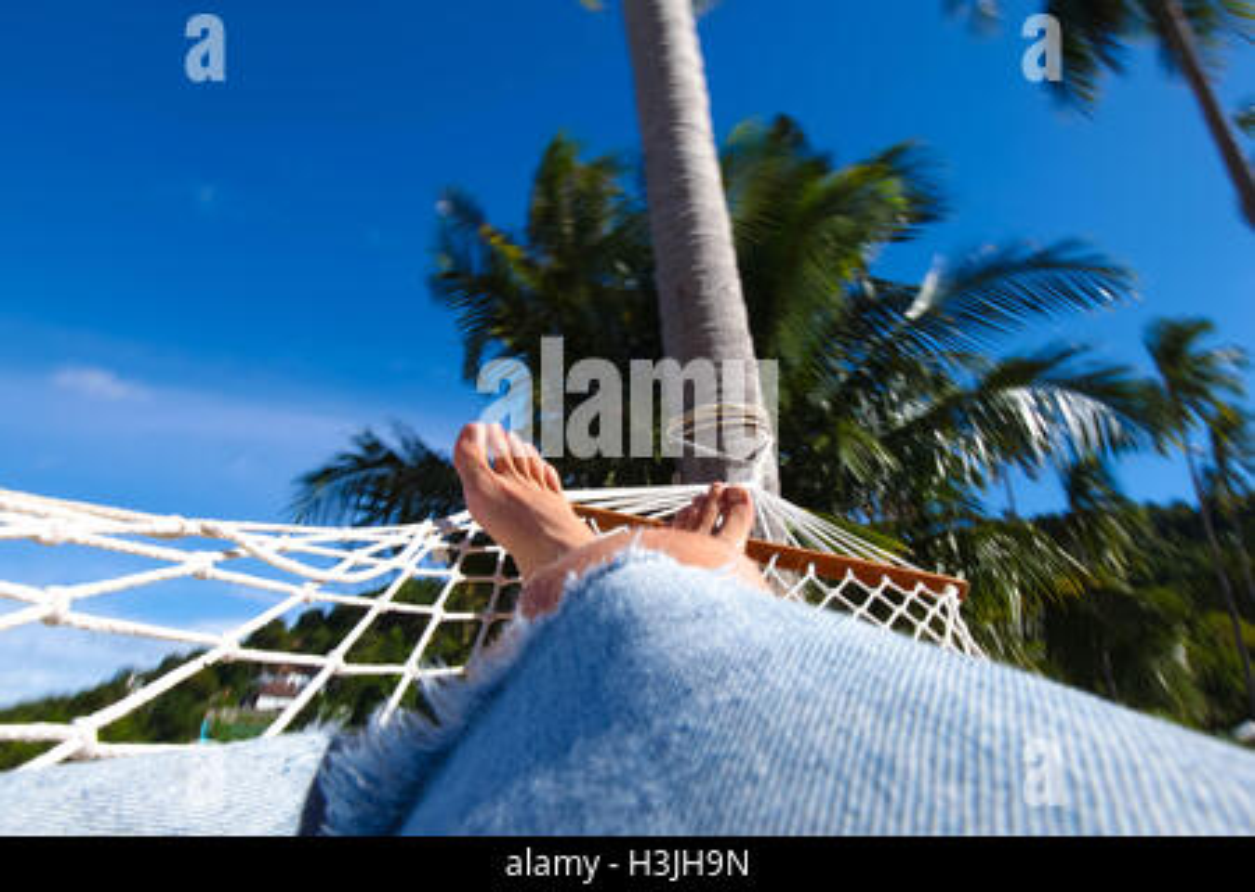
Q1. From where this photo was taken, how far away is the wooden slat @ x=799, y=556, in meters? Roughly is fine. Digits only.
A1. 1.40

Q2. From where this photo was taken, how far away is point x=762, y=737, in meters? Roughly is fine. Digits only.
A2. 0.49

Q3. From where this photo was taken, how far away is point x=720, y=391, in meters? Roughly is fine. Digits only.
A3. 1.81

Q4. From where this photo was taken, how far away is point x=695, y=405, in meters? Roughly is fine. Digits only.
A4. 1.84

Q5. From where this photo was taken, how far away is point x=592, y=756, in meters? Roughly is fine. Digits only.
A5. 0.49

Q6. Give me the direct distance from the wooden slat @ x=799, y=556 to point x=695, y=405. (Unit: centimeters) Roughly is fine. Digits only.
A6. 55

